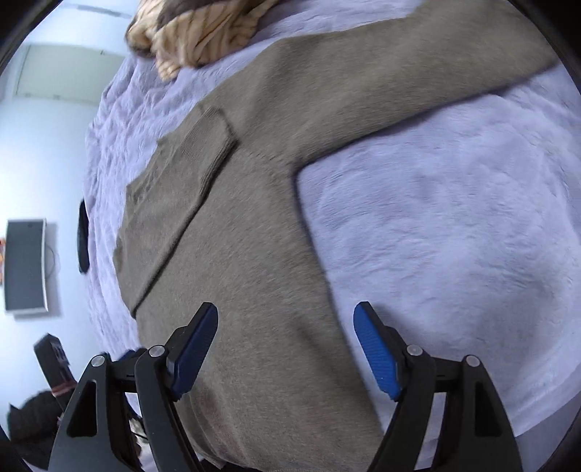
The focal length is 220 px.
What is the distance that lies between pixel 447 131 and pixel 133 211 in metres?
0.450

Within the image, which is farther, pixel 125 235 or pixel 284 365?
pixel 125 235

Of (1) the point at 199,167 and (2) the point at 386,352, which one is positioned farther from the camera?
(1) the point at 199,167

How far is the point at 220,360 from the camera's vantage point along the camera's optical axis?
0.210 metres

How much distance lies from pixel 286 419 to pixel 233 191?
21.5 centimetres

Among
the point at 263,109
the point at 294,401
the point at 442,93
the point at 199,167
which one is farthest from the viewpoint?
the point at 199,167

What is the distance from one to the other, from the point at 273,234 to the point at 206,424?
0.874 feet

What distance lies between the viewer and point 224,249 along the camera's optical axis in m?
0.209

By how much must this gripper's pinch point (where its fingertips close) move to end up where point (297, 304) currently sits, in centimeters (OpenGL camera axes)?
(0.8, -0.7, -3.6)

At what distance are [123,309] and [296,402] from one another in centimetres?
47.7

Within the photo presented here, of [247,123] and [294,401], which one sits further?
[247,123]

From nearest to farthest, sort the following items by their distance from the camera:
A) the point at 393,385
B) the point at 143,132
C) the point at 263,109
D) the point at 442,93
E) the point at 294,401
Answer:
the point at 393,385, the point at 442,93, the point at 294,401, the point at 263,109, the point at 143,132

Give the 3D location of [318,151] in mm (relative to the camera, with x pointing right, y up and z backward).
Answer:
(26, 73, -157)

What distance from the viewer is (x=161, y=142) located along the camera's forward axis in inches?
11.61

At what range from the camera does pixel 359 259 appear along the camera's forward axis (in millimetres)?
138

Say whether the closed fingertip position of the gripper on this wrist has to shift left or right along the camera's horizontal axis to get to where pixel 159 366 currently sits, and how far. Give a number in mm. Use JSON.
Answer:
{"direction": "left", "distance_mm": 47}

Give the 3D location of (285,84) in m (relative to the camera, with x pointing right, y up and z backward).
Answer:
(0.001, 0.159, -0.175)

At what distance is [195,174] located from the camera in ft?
0.746

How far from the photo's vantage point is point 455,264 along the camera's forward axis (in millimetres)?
101

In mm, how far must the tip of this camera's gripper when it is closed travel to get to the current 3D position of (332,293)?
38

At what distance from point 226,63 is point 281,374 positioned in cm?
35.6

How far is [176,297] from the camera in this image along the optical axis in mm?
258

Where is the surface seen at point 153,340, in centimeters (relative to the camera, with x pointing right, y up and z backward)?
(-22.3, -15.8, -30.9)

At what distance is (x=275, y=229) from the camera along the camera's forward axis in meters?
0.178

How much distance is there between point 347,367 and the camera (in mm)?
137

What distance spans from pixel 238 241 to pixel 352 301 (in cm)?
11.3

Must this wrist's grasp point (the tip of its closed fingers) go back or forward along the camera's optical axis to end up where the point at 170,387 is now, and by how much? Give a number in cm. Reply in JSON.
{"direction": "back", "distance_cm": 7.2}
